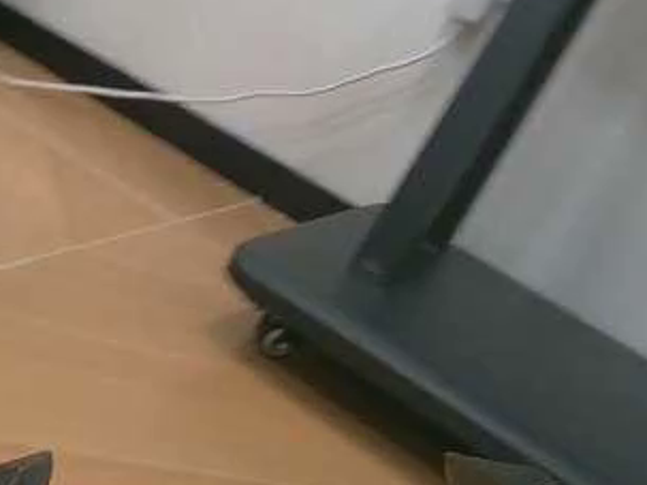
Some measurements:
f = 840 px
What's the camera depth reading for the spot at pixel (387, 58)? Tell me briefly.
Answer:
Close to 1057 millimetres.
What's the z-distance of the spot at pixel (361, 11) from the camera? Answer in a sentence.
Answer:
The spot at pixel (361, 11) sits about 1058 millimetres away.
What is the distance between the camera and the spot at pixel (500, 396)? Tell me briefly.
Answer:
Depth: 655 millimetres.
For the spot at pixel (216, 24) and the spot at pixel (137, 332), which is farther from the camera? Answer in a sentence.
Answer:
The spot at pixel (216, 24) is the farther one.
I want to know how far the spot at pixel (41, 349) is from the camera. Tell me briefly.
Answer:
About 558 millimetres.
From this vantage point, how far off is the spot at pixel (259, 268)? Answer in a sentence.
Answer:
It's 661 millimetres away.
